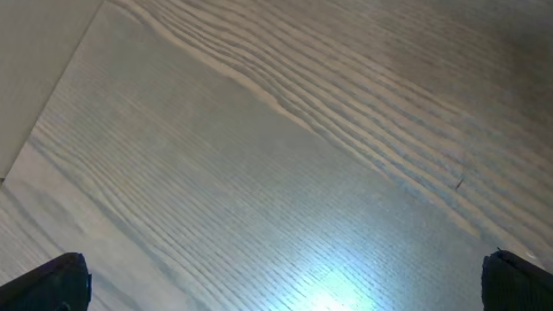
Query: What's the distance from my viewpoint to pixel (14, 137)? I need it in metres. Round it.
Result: I'd say 0.45 m.
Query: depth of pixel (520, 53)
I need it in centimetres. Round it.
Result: Approximately 28 cm.
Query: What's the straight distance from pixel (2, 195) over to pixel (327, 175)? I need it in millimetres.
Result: Best guess: 398 mm.
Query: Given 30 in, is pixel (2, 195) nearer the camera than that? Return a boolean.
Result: True
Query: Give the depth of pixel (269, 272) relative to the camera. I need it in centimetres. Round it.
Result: Roughly 34 cm.
